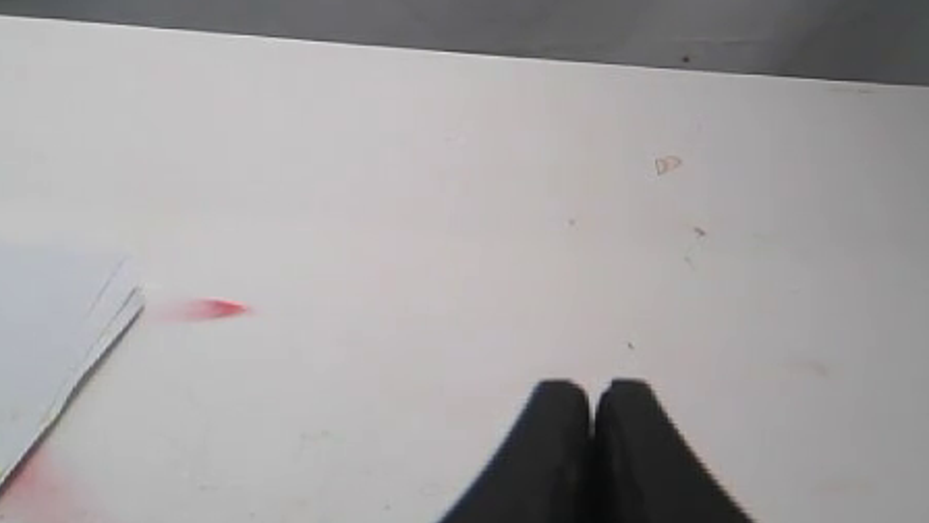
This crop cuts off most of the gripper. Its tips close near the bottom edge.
Q: How deep is the paper located at column 1, row 368 relative to the fingertips, in the gripper's pointing direction? Tell me briefly.
A: Roughly 247 millimetres ahead of the tips.
Q: The paper located at column 1, row 368 sideways from the fingers: how far? Tell me briefly.
A: Just about 216 millimetres to the left.
